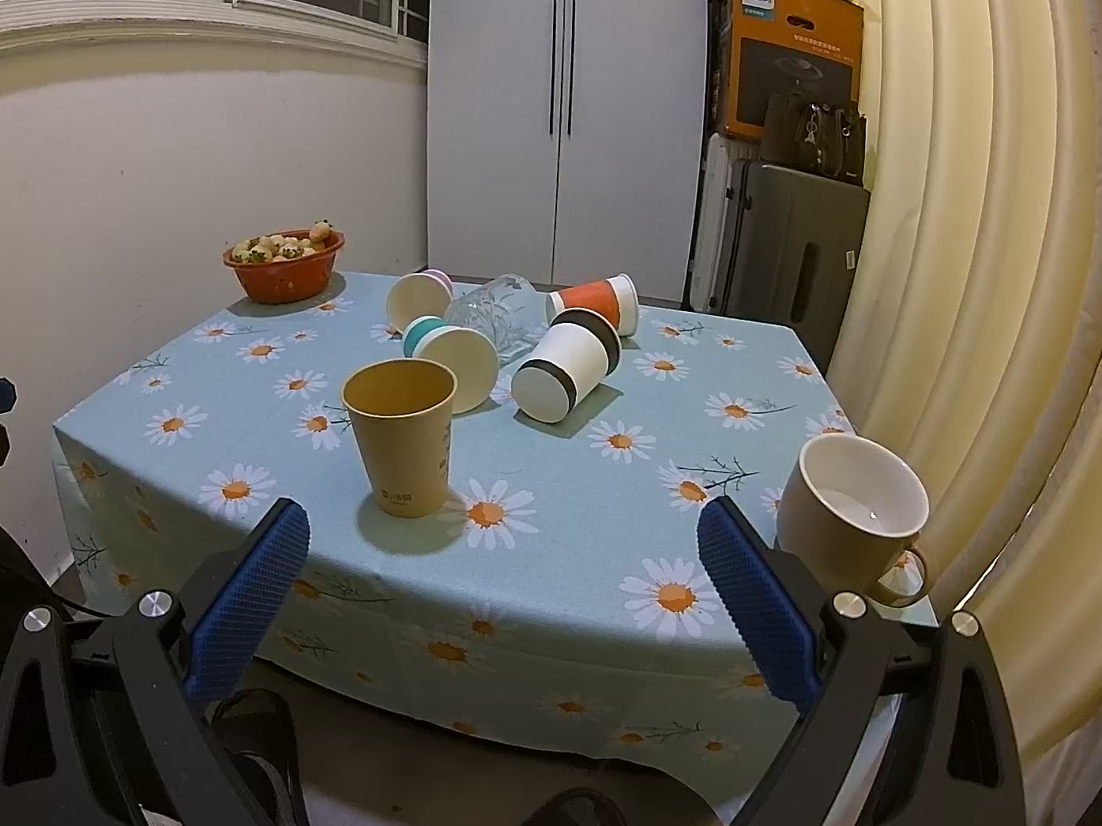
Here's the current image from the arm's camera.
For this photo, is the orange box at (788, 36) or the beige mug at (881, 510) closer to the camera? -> Closer: the beige mug
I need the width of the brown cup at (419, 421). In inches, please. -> About 2.2in, judging by the image.
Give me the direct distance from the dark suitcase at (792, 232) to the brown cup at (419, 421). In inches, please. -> approx 46.7in
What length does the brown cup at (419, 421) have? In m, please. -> I'd say 0.104m.
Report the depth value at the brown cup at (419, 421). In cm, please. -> Around 26.3cm.
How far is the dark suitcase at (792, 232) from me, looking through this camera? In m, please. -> About 1.052m from the camera.
